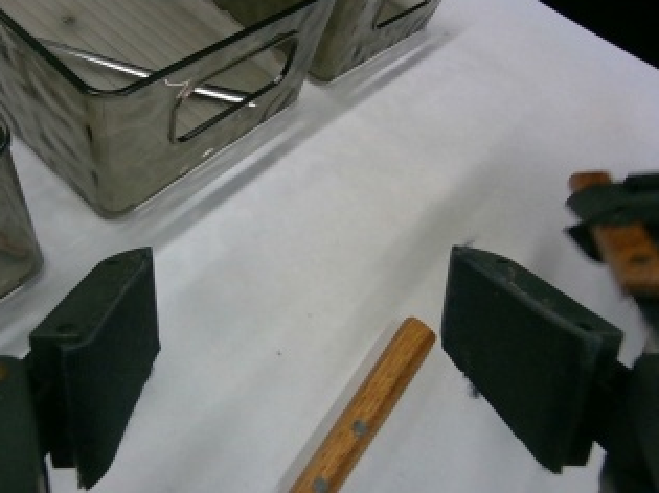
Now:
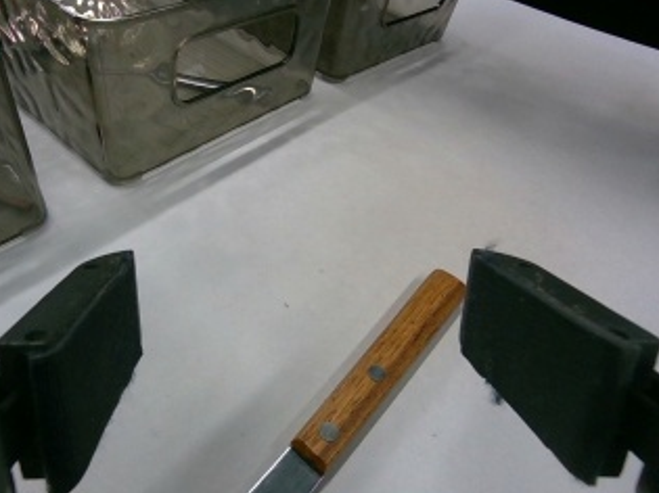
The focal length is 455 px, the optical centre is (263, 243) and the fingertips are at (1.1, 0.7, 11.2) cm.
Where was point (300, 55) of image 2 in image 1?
[293, 72]
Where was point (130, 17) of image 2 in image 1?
[138, 85]
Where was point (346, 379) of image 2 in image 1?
[332, 433]
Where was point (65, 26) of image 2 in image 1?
[68, 89]
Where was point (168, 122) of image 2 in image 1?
[163, 160]
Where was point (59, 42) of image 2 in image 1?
[57, 96]
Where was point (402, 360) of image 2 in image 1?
[380, 413]
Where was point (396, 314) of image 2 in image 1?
[374, 364]
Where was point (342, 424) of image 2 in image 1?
[331, 479]
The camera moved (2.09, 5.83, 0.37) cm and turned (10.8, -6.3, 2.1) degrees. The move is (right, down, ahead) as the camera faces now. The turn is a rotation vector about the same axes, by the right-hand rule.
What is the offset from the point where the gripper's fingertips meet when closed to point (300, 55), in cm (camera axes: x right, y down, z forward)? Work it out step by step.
Match in image 1: (293, 72)
Lens distortion: small
Corrected for the turn = (293, 72) rotated by (-10.8, 6.3, -2.1) degrees = (337, 161)
Parallax in y = 161 - 55 = 106 px
Pixels from centre = 161 - 243 = -82 px
Depth = (focal length * move down - pixels from centre * move ahead) / parallax = (455 * 5.83 - (-82) * 0.37) / 106 = (2652.65 - (-30.34)) / 106 = 2682.99 / 106 = 25.3 cm
Right of the camera: about 2.0 cm
Down from the camera: about -10.6 cm
Offset = (right, down, depth) - fingertips = (2.0, -10.6, 25.3) - (1.1, 0.7, 11.2) = (0.9, -11.3, 14.1) cm
Between the fingers? no
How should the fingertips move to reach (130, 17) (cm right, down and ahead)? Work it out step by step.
Match in image 1: (138, 85)
Lens distortion: small
Corrected for the turn = (138, 85) rotated by (-10.8, 6.3, -2.1) degrees = (191, 182)
Parallax in y = 182 - 17 = 165 px
Pixels from centre = 182 - 243 = -61 px
Depth = (focal length * move down - pixels from centre * move ahead) / parallax = (455 * 5.83 - (-61) * 0.37) / 165 = (2652.65 - (-22.57)) / 165 = 2675.22 / 165 = 16.2 cm
Right of the camera = (x - centre x) * depth / focal length = (130 - 263) * 16.2 / 455 = -4.7 cm
Down from the camera = (y - centre y) * depth / focal length = (17 - 243) * 16.2 / 455 = -8.0 cm
Offset = (right, down, depth) - fingertips = (-4.7, -8.0, 16.2) - (1.1, 0.7, 11.2) = (-5.8, -8.7, 5.0) cm
Between the fingers? no
